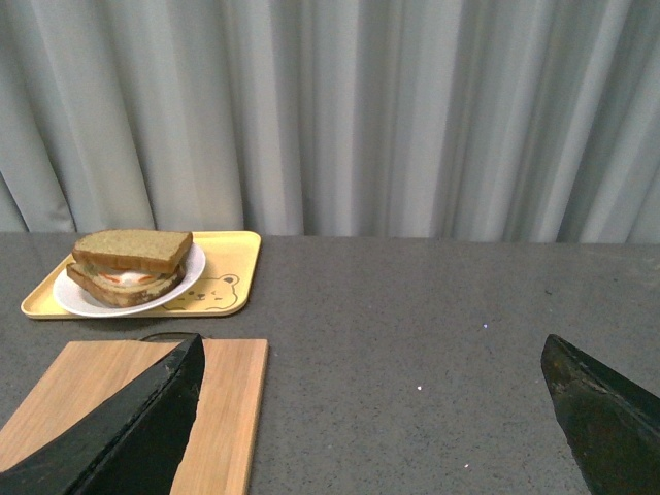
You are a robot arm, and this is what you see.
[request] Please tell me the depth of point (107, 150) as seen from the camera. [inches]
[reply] 26.3 inches.
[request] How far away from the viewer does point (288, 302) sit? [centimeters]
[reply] 58.7 centimeters.
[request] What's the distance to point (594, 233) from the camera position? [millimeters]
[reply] 732 millimeters.
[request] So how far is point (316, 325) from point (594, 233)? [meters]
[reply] 0.544 meters.
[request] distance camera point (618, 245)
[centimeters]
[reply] 71.8 centimeters.
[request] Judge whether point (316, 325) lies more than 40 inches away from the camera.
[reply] Nope.
